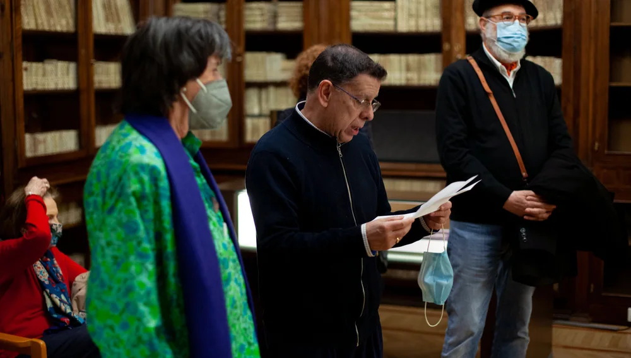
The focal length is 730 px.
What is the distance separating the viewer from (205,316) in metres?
1.33

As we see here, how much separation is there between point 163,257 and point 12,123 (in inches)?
130

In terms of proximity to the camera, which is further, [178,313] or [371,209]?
[371,209]

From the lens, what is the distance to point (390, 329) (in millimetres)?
4477

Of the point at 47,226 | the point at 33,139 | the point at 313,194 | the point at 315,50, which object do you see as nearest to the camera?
the point at 313,194

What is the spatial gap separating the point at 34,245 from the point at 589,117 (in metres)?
3.48

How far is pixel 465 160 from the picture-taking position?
2.86m

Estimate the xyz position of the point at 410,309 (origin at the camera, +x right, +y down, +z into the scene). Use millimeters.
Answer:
(644, 881, 4930)

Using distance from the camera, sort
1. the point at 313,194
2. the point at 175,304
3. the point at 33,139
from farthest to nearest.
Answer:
1. the point at 33,139
2. the point at 313,194
3. the point at 175,304

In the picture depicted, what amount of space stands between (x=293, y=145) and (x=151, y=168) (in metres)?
0.70

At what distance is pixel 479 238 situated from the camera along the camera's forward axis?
9.48 ft

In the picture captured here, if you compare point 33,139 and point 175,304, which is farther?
point 33,139

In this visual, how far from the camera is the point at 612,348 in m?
4.21

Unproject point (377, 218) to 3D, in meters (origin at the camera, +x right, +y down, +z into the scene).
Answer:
(0.16, 0.10, 1.88)

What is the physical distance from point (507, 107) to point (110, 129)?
3.38m

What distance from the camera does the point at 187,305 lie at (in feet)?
4.36

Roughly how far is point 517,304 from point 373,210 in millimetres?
1231

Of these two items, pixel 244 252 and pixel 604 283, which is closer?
pixel 244 252

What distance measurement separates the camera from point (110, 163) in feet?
4.32

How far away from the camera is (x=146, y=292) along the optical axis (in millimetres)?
1290

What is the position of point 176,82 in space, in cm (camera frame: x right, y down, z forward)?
(-26, -18, 139)

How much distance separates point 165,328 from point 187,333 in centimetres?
4

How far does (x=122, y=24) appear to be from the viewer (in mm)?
5398
